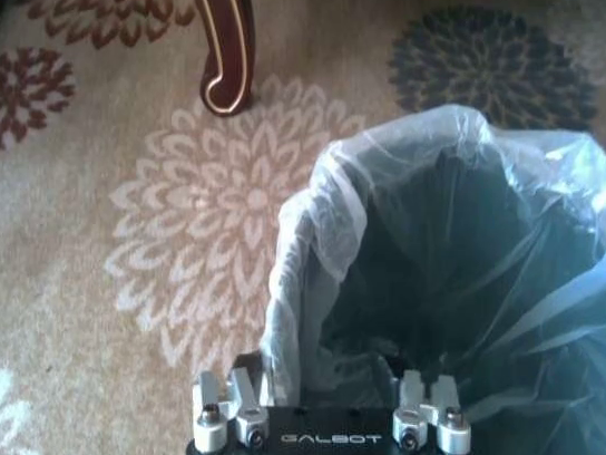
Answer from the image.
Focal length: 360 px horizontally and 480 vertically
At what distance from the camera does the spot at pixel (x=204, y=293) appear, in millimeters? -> Roughly 484 millimeters
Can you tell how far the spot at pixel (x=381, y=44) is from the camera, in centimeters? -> Roughly 72.1 centimeters
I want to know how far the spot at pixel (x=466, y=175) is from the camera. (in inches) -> Roughly 9.9 inches
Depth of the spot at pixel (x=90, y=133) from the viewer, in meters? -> Roughly 0.617 meters
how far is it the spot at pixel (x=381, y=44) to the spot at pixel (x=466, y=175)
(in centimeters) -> Roughly 53.0 centimeters
